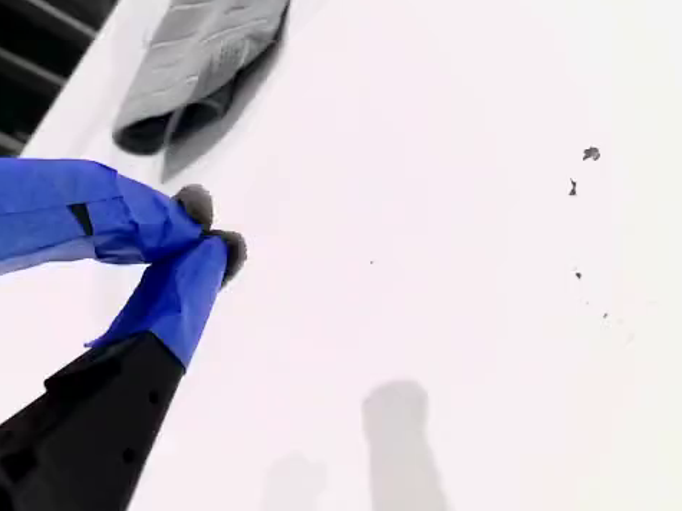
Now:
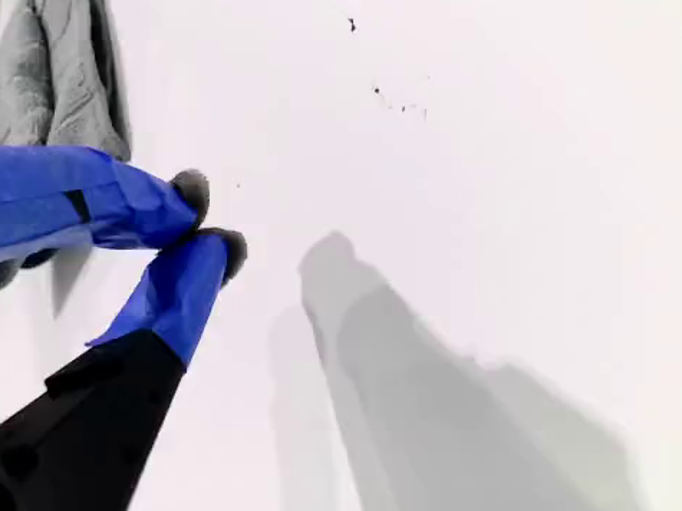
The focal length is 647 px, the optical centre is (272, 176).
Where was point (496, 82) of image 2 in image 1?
out of view
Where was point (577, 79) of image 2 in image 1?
out of view
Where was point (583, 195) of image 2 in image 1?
out of view
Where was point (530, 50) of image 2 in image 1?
out of view
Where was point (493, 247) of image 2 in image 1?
out of view
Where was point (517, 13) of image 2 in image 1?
out of view
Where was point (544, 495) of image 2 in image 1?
out of view
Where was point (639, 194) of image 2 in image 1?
out of view
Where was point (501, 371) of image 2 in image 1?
out of view
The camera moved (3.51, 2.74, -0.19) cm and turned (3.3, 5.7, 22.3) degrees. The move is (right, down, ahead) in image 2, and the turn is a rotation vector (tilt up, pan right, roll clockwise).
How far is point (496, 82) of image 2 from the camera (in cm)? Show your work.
In image 1: out of view, so can't triangulate
Depth ≈ 12.5 cm
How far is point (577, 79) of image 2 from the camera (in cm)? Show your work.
In image 1: out of view, so can't triangulate
Depth ≈ 11.2 cm
